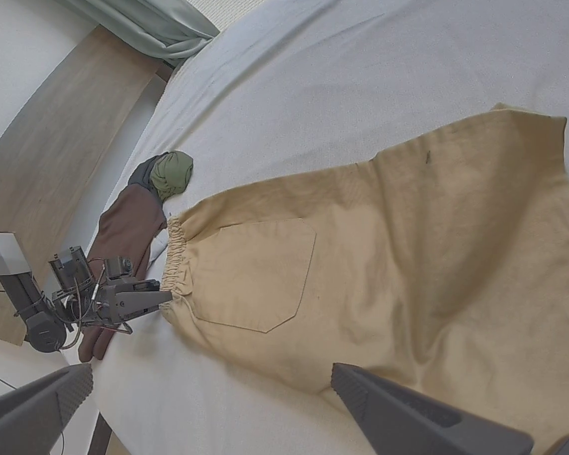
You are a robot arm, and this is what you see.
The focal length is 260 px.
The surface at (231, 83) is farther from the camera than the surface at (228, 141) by 4.2 inches.
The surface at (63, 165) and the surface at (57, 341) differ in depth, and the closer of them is the surface at (57, 341).
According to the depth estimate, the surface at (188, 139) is 23.9 inches from the camera.
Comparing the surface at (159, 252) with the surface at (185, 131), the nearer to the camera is the surface at (159, 252).
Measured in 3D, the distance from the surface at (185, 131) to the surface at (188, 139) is 1.2 inches.
